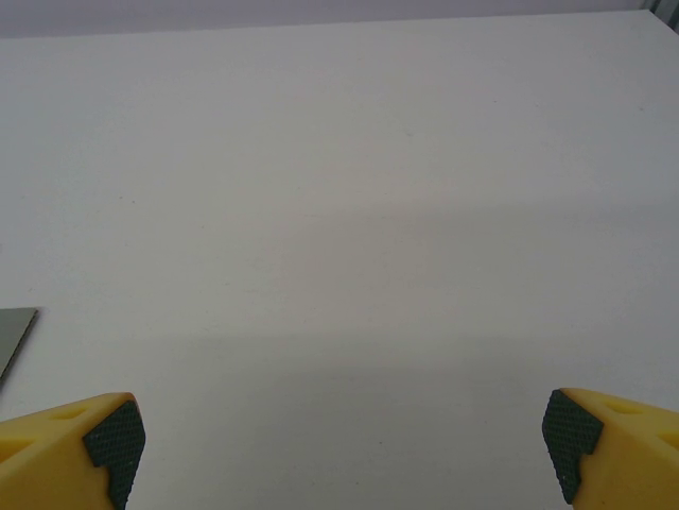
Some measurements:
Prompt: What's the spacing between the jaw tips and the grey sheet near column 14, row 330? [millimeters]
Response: From the end effector fingertips to the grey sheet near column 14, row 330 it is 167 mm.

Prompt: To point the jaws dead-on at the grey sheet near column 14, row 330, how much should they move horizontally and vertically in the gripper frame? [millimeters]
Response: The in-plane displacement from the gripper axis to the grey sheet near column 14, row 330 amounts to 144 mm left and 35 mm down.

